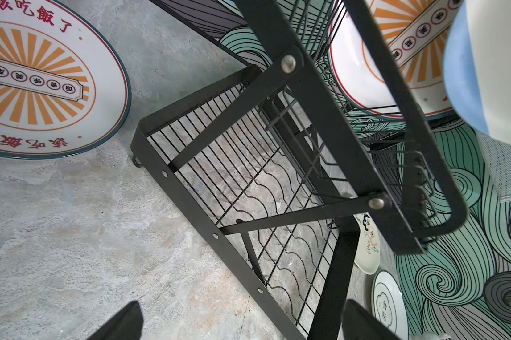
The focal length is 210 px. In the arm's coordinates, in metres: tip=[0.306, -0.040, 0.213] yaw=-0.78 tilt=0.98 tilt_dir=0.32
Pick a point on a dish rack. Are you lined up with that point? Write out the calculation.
Dish rack: at (265, 157)
Going straight down, the gripper lands at: (143, 289)
Error right in the picture ≈ 0.206 m
Error up in the picture ≈ 0.232 m
Picture right, in the arm's axes = (cos(yaw), sin(yaw)) = (cos(-0.78), sin(-0.78)) = (0.711, -0.703)
Picture up, in the arm's axes = (-sin(yaw), cos(yaw)) = (0.703, 0.711)
Move = error right × picture right + error up × picture up = 0.206 × (0.711, -0.703) + 0.232 × (0.703, 0.711) = (0.310, 0.020) m
Goal = tip + move = (0.306, -0.040) + (0.310, 0.020) = (0.616, -0.020) m
Distance to move = √(0.310² + 0.020²) = 0.311 m
Lined up (within 0.02 m)? 0.311 ≥ 0.02, so no
